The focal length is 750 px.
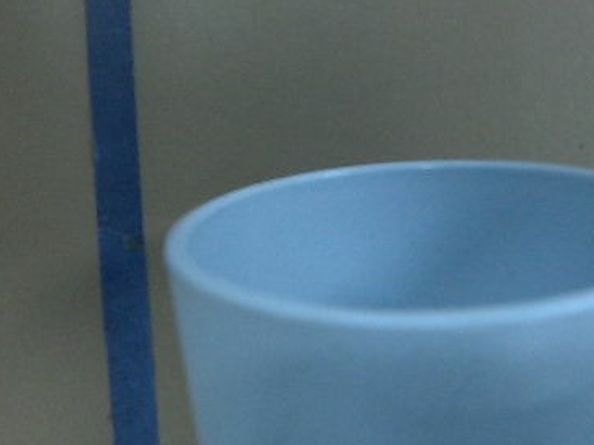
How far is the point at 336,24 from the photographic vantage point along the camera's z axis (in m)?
0.17

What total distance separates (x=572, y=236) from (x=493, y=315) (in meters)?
0.08

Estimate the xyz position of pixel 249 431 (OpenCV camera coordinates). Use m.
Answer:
(-0.007, 0.030, 0.107)

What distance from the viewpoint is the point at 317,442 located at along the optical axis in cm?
9.9

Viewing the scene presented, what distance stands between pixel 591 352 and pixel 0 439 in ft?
0.43

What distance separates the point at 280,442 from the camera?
0.10m

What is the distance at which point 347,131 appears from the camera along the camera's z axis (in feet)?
0.56

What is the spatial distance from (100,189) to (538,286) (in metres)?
0.10

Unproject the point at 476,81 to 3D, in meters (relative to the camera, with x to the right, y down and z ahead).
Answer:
(0.042, -0.033, 0.170)

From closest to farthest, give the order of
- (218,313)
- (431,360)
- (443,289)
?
(431,360) < (218,313) < (443,289)

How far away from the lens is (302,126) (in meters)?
0.17

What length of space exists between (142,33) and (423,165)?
0.07 meters

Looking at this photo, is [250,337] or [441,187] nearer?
[250,337]

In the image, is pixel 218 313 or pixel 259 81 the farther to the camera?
pixel 259 81

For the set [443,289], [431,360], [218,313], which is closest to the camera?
[431,360]

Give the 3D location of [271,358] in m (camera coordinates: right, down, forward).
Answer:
(-0.003, 0.019, 0.103)

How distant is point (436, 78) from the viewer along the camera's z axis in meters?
0.17

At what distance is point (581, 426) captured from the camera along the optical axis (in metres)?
0.11

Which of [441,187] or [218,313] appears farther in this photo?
[441,187]

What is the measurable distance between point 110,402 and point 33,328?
0.02 meters

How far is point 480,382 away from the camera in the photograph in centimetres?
9.5

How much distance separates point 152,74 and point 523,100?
0.279 feet

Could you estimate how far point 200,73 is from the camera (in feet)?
0.57
